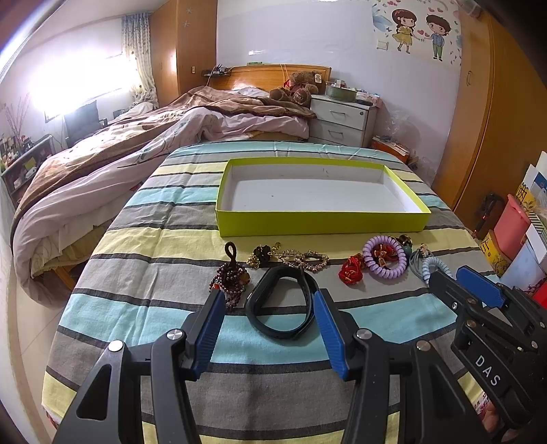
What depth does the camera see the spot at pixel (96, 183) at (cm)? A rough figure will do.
Close to 45 centimetres.
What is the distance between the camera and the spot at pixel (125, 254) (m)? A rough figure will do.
The spot at pixel (125, 254) sits about 0.19 metres away.
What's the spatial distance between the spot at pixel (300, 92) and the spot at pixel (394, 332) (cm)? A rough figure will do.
About 144 centimetres.
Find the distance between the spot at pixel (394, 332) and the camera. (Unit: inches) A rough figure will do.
I'd estimate 6 inches.
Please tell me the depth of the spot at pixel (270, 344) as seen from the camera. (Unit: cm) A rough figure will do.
Estimated at 14 centimetres.
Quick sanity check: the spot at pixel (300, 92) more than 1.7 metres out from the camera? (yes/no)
no
